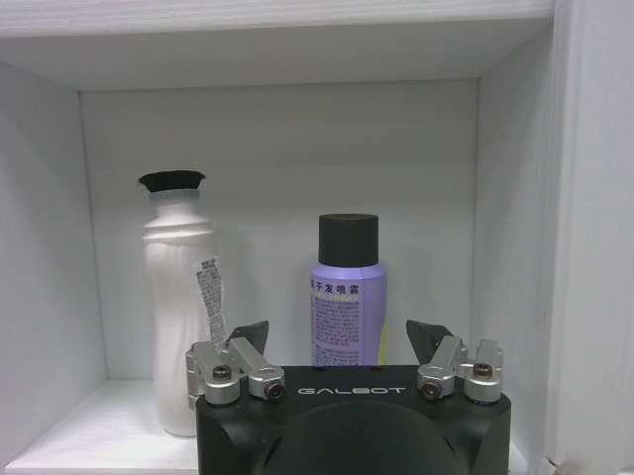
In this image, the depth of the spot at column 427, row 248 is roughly 10.5 inches.
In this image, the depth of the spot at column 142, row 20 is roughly 6.6 inches.
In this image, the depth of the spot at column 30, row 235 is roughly 8.5 inches.
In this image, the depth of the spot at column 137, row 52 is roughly 7.5 inches.
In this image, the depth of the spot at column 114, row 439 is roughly 8.6 inches.
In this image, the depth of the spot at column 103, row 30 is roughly 6.6 inches.
